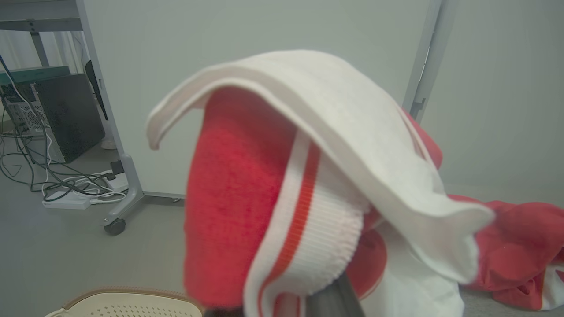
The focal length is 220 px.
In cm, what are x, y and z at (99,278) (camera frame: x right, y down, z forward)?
(-53.7, 30.0, 61.3)

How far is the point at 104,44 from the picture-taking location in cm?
62.5

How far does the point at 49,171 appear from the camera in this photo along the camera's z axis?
1114 mm

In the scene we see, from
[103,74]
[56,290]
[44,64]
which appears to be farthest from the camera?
[44,64]

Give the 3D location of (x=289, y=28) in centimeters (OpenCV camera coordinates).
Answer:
(1.9, -40.5, 58.0)

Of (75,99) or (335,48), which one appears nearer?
(335,48)

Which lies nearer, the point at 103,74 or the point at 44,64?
the point at 103,74

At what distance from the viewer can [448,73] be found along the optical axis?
59.9 cm

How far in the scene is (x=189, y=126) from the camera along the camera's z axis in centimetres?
73.1

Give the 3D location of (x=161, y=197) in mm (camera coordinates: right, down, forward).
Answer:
(-552, 93, 979)

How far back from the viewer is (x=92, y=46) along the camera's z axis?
625 mm

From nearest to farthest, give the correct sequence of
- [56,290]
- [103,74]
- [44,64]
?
[56,290] → [103,74] → [44,64]

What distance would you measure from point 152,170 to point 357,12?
33.63 inches

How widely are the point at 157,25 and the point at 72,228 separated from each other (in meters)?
0.783

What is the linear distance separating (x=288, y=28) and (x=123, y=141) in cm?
68.9

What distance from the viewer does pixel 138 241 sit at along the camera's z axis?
74.2 centimetres

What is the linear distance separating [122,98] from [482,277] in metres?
0.958

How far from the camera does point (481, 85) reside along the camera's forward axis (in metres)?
0.603

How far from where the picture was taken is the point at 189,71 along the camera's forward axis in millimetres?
644

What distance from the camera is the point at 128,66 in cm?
65.1

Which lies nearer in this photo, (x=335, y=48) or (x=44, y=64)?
(x=335, y=48)

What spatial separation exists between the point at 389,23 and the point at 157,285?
3.167ft

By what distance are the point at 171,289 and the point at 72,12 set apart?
978 millimetres
